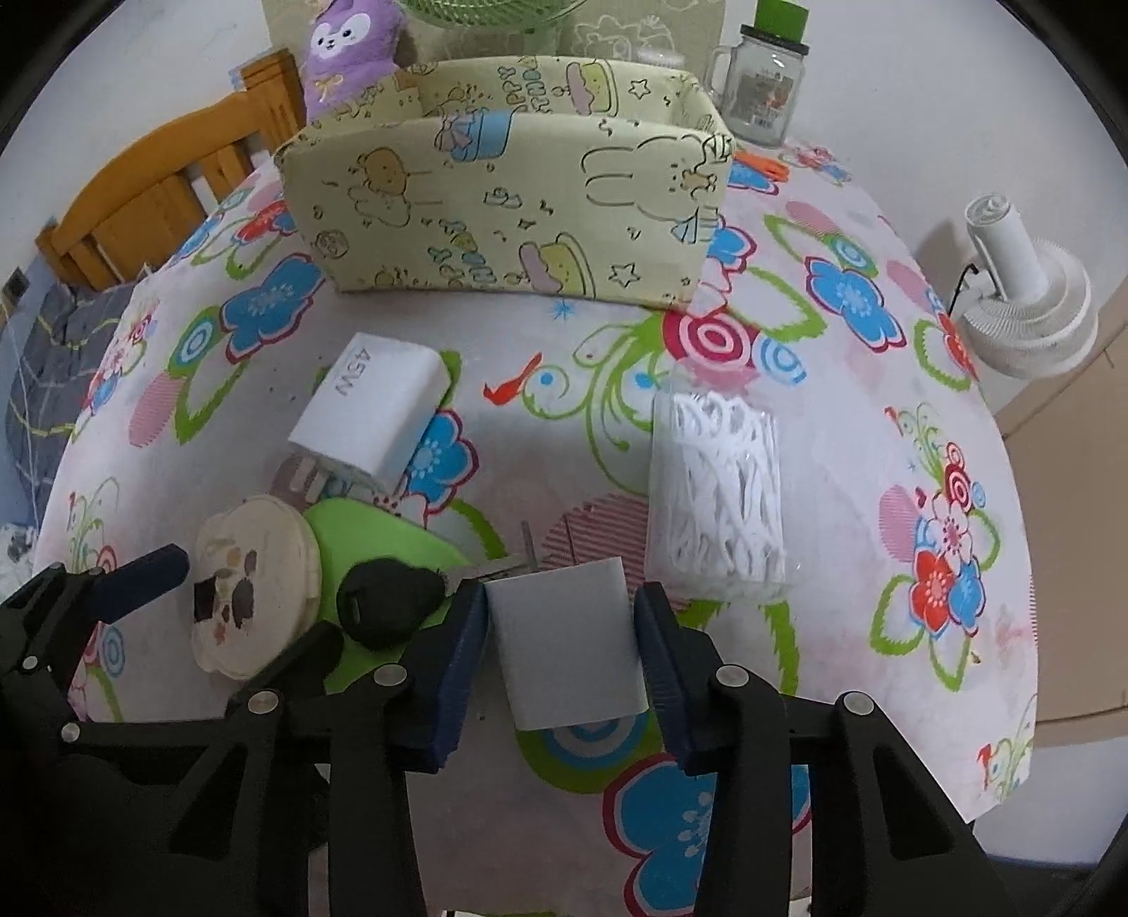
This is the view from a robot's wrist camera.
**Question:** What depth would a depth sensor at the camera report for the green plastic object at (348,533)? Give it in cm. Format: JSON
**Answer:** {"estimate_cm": 14.7}

